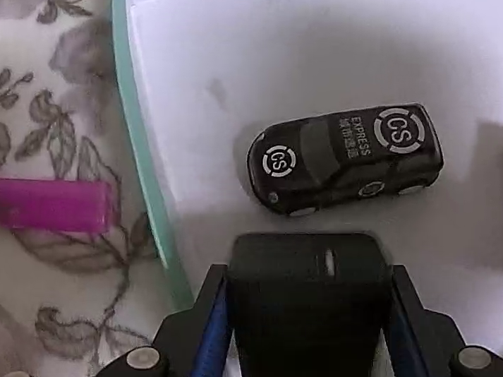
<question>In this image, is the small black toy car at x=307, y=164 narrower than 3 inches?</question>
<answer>Yep.</answer>
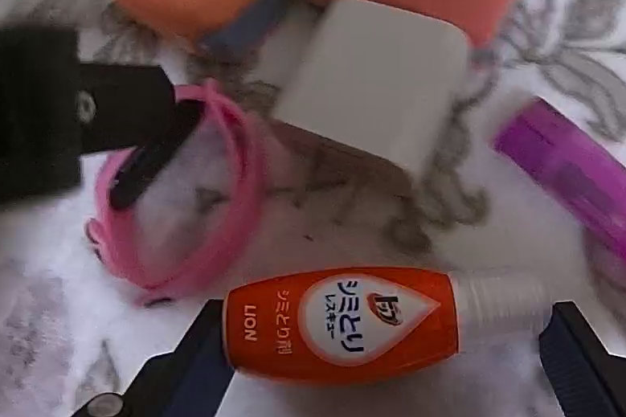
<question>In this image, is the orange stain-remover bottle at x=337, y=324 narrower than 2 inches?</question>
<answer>Yep.</answer>
